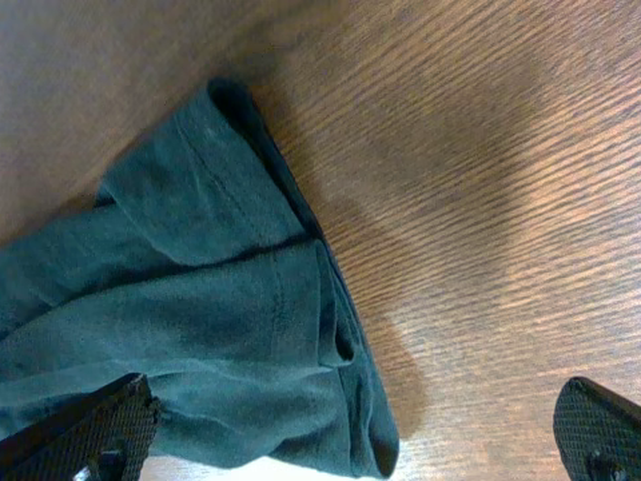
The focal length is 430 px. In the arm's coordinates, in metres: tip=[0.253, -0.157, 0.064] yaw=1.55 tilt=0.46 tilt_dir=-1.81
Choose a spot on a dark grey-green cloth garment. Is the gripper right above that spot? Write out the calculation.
Dark grey-green cloth garment: pixel (176, 286)
Spot straight below the gripper: (446, 275)
Offset right in the picture ≈ -0.122 m
Offset up in the picture ≈ -0.024 m
Picture right, in the arm's axes = (cos(yaw), sin(yaw)) = (cos(1.55), sin(1.55)) = (0.021, 1.000)
Picture up, in the arm's axes = (-sin(yaw), cos(yaw)) = (-1.000, 0.021)
Move = offset right · picture right + offset up · picture up = -0.122 · (0.021, 1.000) + (-0.024) · (-1.000, 0.021) = (0.021, -0.123) m
New position = tip + move = (0.253, -0.157) + (0.021, -0.123) = (0.274, -0.280) m
Length of the move = √(0.021² + (-0.123)²) = 0.125 m
Lined up (within 0.02 m)? 0.125 ≥ 0.02, so no
